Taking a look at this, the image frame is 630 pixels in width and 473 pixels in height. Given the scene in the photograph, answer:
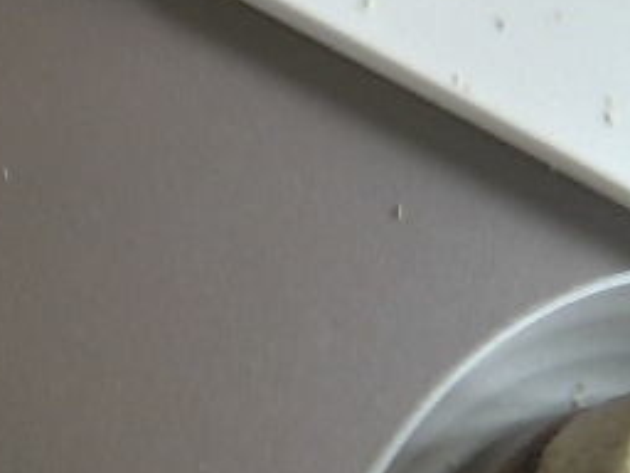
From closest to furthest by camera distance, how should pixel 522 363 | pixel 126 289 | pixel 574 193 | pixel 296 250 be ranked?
pixel 522 363, pixel 126 289, pixel 296 250, pixel 574 193

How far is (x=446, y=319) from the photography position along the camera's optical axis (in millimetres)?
312

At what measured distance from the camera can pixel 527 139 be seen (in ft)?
1.079

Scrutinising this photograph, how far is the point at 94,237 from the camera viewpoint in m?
0.266

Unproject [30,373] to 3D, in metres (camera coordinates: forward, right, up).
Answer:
(0.250, -0.063, -0.031)

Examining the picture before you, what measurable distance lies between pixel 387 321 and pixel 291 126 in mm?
56

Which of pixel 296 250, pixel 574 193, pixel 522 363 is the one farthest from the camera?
pixel 574 193

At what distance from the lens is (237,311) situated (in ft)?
0.920

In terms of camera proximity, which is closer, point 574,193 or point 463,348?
point 463,348

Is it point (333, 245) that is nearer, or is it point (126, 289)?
point (126, 289)

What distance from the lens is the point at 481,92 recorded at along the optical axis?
33.5 cm

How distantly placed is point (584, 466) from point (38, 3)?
6.88 inches

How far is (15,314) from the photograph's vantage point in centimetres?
25.1

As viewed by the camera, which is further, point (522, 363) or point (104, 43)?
point (104, 43)

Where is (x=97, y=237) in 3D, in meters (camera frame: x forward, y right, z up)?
(0.266, -0.051, 0.000)

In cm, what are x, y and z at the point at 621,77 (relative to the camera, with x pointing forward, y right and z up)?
(36.5, 9.2, 4.8)

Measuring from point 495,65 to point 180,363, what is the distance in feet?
0.441

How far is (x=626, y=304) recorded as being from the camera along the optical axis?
0.697 feet

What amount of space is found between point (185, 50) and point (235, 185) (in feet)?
0.121

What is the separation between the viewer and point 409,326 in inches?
12.02

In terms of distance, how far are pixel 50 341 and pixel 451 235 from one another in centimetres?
11.9

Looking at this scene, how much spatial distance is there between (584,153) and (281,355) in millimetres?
121

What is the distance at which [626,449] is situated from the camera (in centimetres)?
16.0
